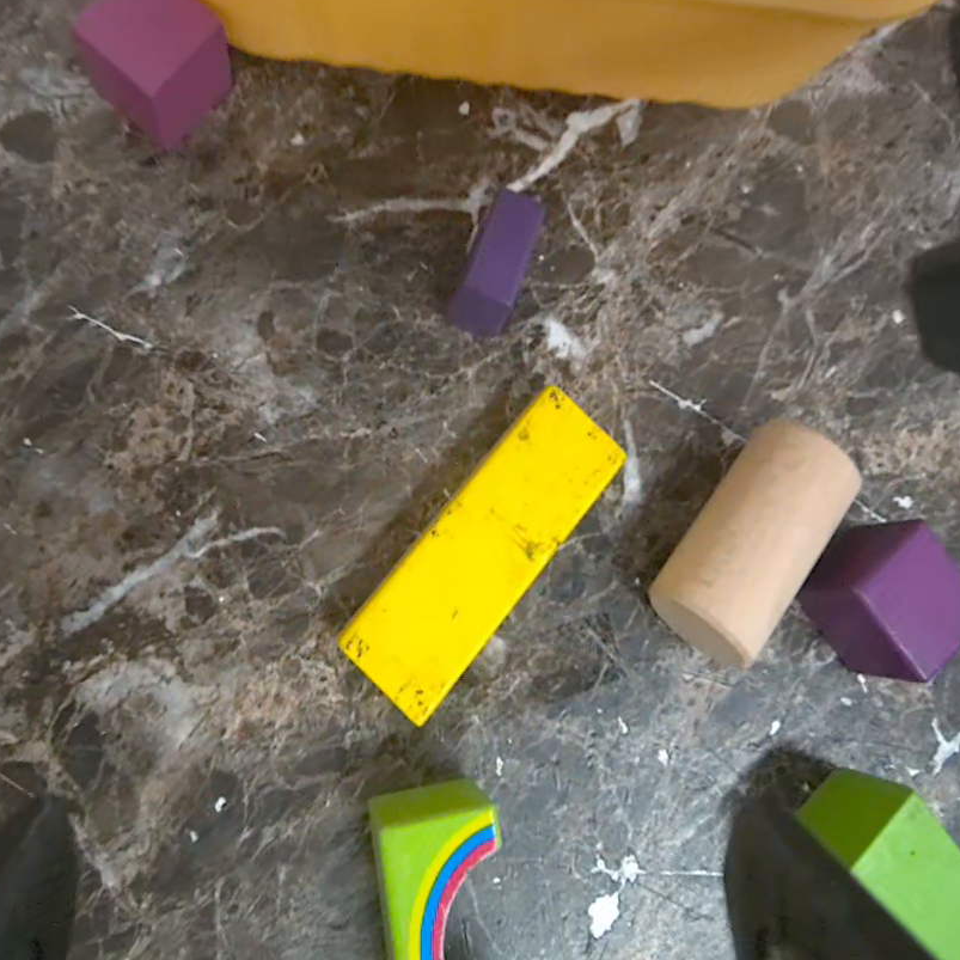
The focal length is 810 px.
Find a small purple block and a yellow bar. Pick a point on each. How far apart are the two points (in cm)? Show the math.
Small purple block: pixel (151, 40), depth ≈ 21.9 cm
Yellow bar: pixel (438, 607), depth ≈ 21.1 cm
Offset in the image plane ≈ 16.2 cm
Depth offset = 21.9 - 21.1 = 0.8 cm
Distance = √(offset in the image plane² + depth offset²) = √(16.2² + 0.8²) = 16.2 cm
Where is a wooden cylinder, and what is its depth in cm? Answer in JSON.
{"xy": [740, 562], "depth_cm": 20.9}
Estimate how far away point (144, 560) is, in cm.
21.8
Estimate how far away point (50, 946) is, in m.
0.087
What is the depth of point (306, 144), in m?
0.251
